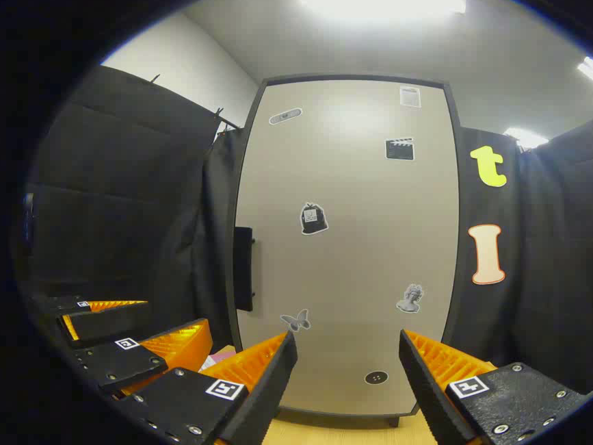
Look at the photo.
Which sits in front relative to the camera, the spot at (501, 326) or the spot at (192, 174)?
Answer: the spot at (501, 326)
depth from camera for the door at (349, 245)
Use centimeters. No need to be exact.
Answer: about 31 cm
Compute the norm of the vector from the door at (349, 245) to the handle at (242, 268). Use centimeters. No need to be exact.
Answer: about 17 cm
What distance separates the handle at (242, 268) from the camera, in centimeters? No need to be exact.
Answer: about 32 cm
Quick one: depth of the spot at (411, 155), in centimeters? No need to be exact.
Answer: about 29 cm
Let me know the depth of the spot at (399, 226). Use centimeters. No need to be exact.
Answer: about 29 cm
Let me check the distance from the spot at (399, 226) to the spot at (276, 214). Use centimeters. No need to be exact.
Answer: about 19 cm
